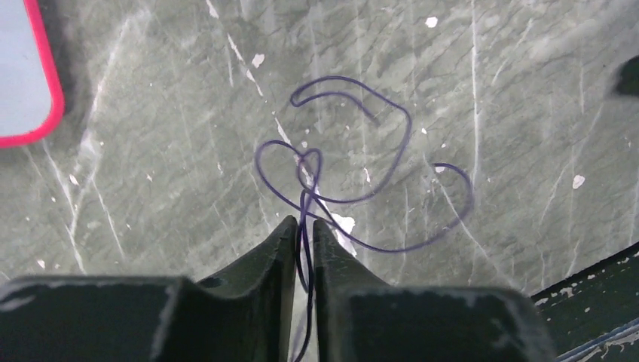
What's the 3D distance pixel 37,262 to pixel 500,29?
350 mm.
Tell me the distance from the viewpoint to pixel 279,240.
109 mm.
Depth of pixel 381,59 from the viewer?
208 mm.
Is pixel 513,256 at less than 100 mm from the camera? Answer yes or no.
No.
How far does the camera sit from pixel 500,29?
208 mm.
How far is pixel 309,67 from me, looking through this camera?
206 mm.
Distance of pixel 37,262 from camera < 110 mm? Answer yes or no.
No.
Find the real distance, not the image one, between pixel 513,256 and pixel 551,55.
145 mm.
